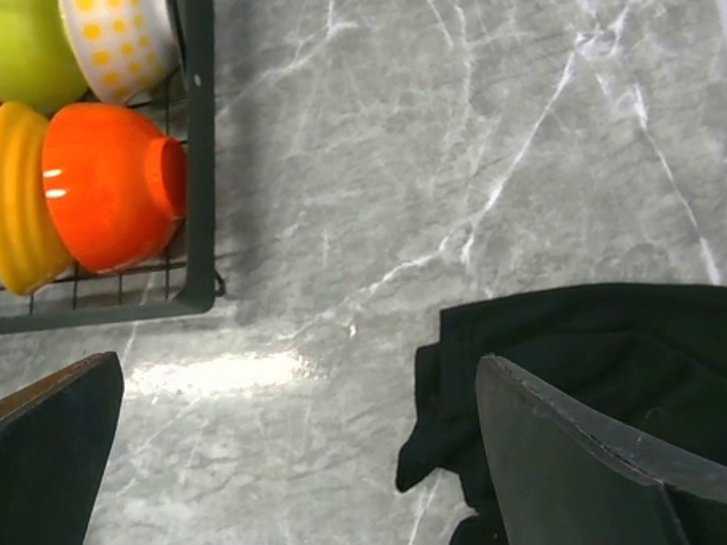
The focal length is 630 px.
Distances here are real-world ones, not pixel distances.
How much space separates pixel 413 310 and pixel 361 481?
0.114 meters

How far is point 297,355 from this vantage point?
420mm

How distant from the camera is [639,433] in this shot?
0.099 meters

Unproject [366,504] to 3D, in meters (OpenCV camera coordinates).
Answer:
(0.002, 0.146, 0.391)

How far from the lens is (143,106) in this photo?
478 millimetres

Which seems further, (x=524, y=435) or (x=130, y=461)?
(x=130, y=461)

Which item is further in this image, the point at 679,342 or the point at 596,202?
the point at 596,202

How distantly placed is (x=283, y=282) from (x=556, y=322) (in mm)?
180

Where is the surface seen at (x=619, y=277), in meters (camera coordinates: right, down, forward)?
(0.158, 0.003, 0.400)

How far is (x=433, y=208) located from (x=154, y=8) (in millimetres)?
223

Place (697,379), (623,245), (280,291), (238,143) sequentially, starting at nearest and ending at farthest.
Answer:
1. (697,379)
2. (623,245)
3. (280,291)
4. (238,143)

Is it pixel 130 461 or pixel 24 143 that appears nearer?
pixel 24 143

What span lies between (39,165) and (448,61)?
28.2cm

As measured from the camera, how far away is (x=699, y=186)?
406 millimetres

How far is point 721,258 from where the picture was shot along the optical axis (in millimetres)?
394

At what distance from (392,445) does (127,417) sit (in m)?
0.188

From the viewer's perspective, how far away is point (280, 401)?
1.362 ft

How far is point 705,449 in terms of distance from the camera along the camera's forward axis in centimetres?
34.3

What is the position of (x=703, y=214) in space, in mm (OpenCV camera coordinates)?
(209, -35, 401)

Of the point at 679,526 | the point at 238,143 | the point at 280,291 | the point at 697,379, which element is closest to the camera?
the point at 679,526

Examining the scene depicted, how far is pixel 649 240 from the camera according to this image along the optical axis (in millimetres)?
402

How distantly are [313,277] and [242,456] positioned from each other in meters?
0.130

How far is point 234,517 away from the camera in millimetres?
402
